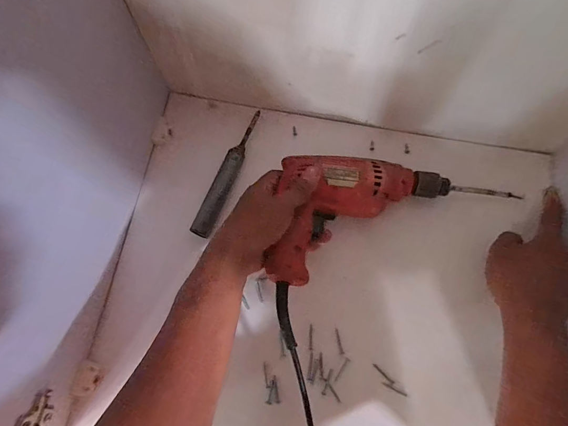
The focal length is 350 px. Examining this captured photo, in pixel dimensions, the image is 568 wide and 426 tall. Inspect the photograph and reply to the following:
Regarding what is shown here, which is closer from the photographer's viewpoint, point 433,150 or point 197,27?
point 197,27

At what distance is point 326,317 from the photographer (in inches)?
16.53

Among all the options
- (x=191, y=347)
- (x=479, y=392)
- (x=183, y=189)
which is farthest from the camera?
(x=183, y=189)

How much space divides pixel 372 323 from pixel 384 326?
1.6 cm

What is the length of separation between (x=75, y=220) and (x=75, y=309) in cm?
10.3

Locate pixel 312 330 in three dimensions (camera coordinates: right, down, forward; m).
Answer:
(0.035, 0.144, 0.416)

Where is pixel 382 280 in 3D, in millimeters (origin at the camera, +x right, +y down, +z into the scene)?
(123, 86, 431)

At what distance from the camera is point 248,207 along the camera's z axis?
0.368 metres

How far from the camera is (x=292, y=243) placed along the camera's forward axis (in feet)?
1.223

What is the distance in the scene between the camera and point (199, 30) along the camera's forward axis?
41.6 cm

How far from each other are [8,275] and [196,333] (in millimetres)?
153

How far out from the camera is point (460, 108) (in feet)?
1.430

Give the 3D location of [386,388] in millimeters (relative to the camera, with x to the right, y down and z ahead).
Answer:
(122, 208, 399)

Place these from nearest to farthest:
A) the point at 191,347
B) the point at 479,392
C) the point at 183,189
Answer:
1. the point at 191,347
2. the point at 479,392
3. the point at 183,189

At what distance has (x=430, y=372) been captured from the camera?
15.85 inches

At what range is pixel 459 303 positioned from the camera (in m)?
0.424

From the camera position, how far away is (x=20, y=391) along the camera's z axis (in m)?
0.308

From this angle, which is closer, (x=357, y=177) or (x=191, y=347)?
(x=191, y=347)

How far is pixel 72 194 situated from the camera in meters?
0.333

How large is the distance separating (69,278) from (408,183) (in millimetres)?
397

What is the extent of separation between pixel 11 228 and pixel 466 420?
48.1 cm

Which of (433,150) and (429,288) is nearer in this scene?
(429,288)

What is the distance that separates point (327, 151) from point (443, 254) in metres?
0.203
